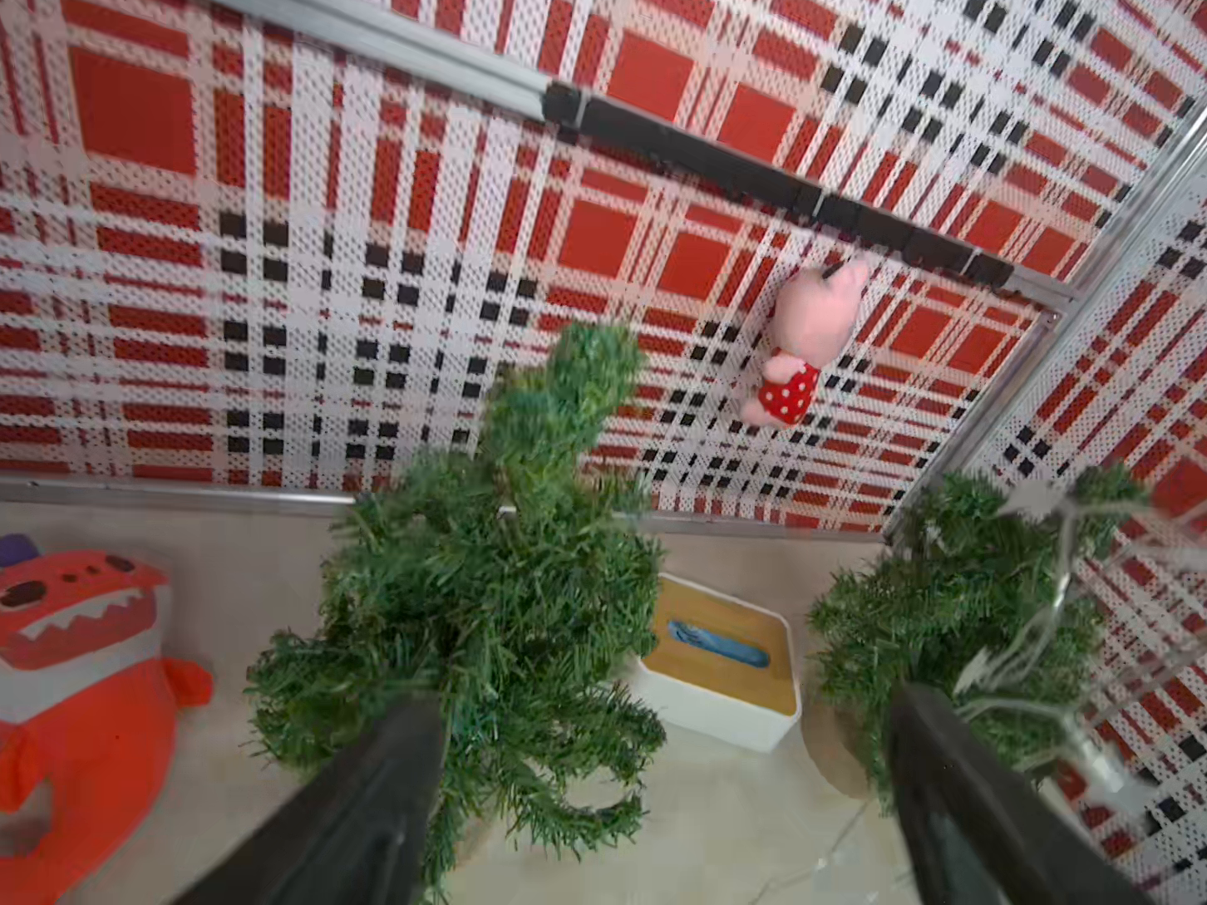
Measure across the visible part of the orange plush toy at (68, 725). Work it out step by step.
Physical size ≈ 19.8 cm
Opposite edges: (24, 558), (105, 862)
Size in pixels = sqrt((105 - 24)^2 + (862 - 558)^2) = 315 px
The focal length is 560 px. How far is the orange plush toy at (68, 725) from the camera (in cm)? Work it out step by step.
Distance = focal length * physical size / size in pixels = 560 * 19.8 / 315 = 35.2 cm
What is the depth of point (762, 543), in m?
0.840
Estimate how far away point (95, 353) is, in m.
0.500
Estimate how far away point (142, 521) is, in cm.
53.5
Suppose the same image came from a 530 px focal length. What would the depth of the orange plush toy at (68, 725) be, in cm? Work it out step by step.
Distance = focal length * physical size / size in pixels = 530 * 19.8 / 315 = 33.3 cm
